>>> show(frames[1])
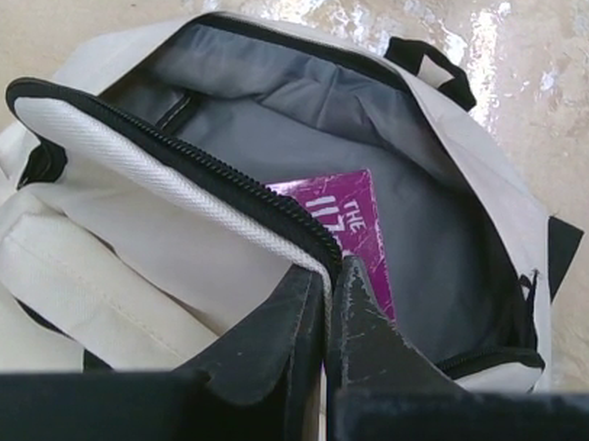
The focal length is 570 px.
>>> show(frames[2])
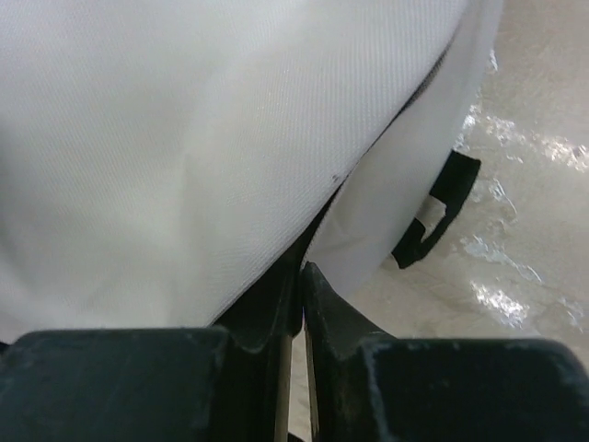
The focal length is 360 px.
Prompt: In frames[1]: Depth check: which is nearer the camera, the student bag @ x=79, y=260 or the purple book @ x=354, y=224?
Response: The student bag, by the look of it.

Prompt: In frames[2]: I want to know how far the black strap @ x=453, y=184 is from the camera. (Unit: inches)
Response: It's 7.3 inches away.

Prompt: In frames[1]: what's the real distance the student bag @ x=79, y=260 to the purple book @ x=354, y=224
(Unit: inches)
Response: Somewhere around 5.9 inches.

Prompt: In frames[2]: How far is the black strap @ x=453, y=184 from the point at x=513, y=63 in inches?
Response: Roughly 2.7 inches in a straight line.

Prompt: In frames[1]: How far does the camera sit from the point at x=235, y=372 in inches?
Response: The camera is 3.1 inches from the point at x=235, y=372.

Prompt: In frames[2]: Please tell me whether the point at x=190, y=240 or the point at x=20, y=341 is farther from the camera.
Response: The point at x=190, y=240 is more distant.

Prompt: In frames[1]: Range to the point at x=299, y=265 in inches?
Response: Looks like 5.3 inches.

